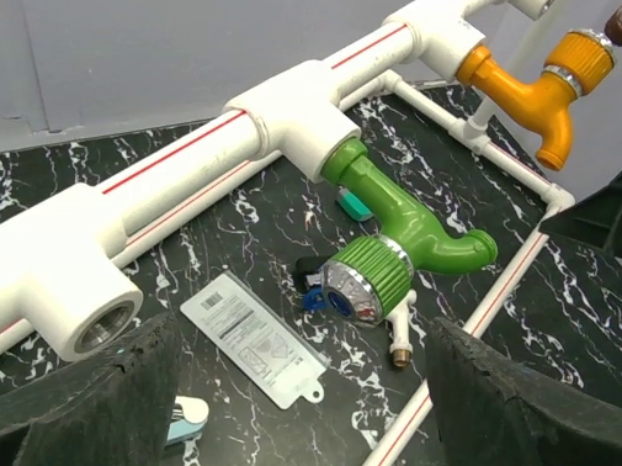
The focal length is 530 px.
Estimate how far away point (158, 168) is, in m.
0.23
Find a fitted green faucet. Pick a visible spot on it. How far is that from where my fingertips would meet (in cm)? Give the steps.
Where the fingertips would meet: at (300, 325), depth ≈ 14.9 cm
Fitted green faucet: at (367, 274), depth ≈ 24.0 cm
Ahead = object depth − fingertip depth = 24.0 − 14.9 = 9.1 cm
Right of the fingertips ≈ 2.9 cm
Down from the fingertips ≈ -1.2 cm
Distance = √(ahead² + right² + down²) = √(9.1² + 2.9² + (-1.2)²) = 9.6 cm
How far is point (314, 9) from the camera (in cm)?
76.8
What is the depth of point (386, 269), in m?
0.24
